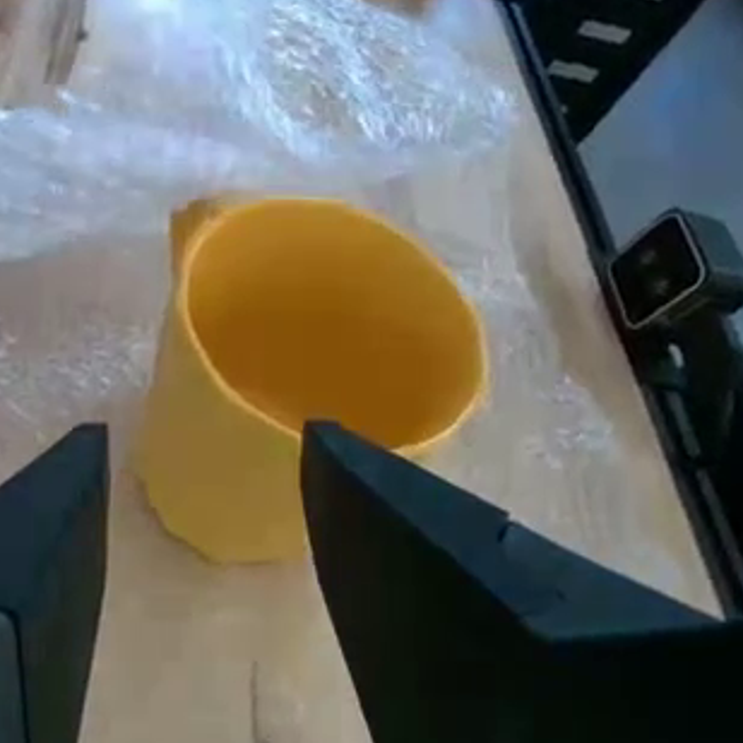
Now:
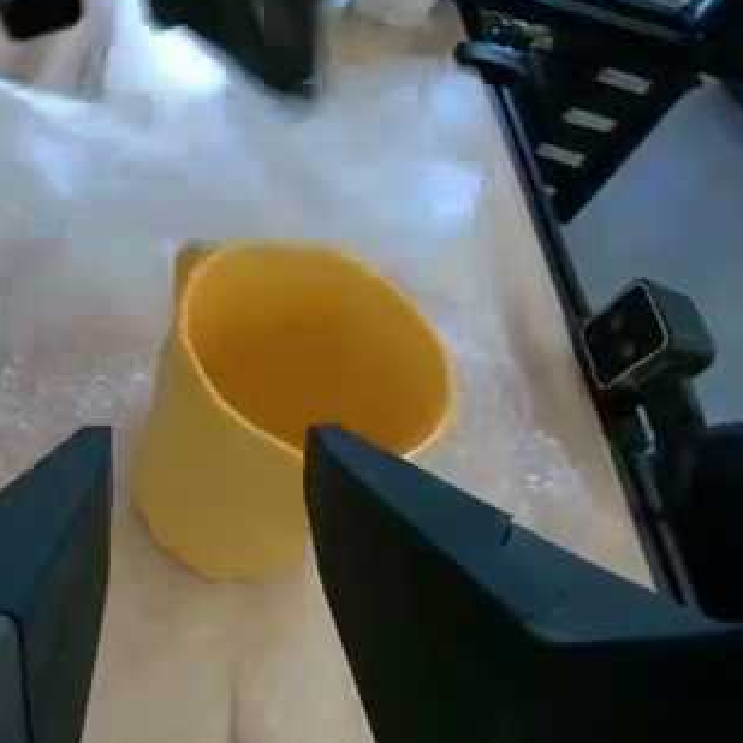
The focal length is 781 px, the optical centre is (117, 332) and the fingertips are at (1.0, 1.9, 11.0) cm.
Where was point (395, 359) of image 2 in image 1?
[419, 325]
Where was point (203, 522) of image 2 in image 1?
[212, 506]
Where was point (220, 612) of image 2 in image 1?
[234, 599]
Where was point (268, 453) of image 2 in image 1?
[274, 438]
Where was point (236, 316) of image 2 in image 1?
[242, 286]
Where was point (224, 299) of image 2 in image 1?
[228, 268]
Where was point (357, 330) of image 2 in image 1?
[374, 294]
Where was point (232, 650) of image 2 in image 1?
[248, 640]
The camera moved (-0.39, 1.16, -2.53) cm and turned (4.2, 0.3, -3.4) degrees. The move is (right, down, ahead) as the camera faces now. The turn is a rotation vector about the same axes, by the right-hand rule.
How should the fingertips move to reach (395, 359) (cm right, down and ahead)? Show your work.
In image 1: (419, 325)
Lens distortion: small
Without the rotation = (419, 325) rotated by (-4.2, -0.3, 3.4) degrees = (413, 400)
Disparity in y = 400 − 359 = 41 px
Pixels from centre = 400 − 332 = 68 px
Depth = (focal length × move down − pixels from centre × move ahead) ÷ disparity = (781 × 1.16 − 68 × (-2.53)) ÷ 41 = (905.96 − (-172.04)) ÷ 41 = 1078 ÷ 41 = 26.3 cm
Right of the camera = (x − centre x) × depth ÷ focal length = (395 − 117) × 26.3 ÷ 781 = 9.4 cm
Down from the camera = (y − centre y) × depth ÷ focal length = (359 − 332) × 26.3 ÷ 781 = 0.9 cm
From the fingertips = (right, down, depth) − fingertips = (9.4, 0.9, 26.3) − (1.0, 1.9, 11.0) = (8.4, -1.0, 15.3) cm
Between the fingers? no
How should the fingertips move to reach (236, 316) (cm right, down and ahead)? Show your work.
In image 1: (242, 286)
Lens distortion: small
Without the rotation = (242, 286) rotated by (-4.2, -0.3, 3.4) degrees = (238, 351)
Disparity in y = 351 − 316 = 35 px
Pixels from centre = 351 − 332 = 19 px
Depth = (focal length × move down − pixels from centre × move ahead) ÷ disparity = (781 × 1.16 − 19 × (-2.53)) ÷ 35 = (905.96 − (-48.07)) ÷ 35 = 954.03 ÷ 35 = 27.3 cm
Right of the camera = (x − centre x) × depth ÷ focal length = (236 − 117) × 27.3 ÷ 781 = 4.2 cm
Down from the camera = (y − centre y) × depth ÷ focal length = (316 − 332) × 27.3 ÷ 781 = -0.6 cm
From the fingertips = (right, down, depth) − fingertips = (4.2, -0.6, 27.3) − (1.0, 1.9, 11.0) = (3.2, -2.5, 16.3) cm
Between the fingers? no
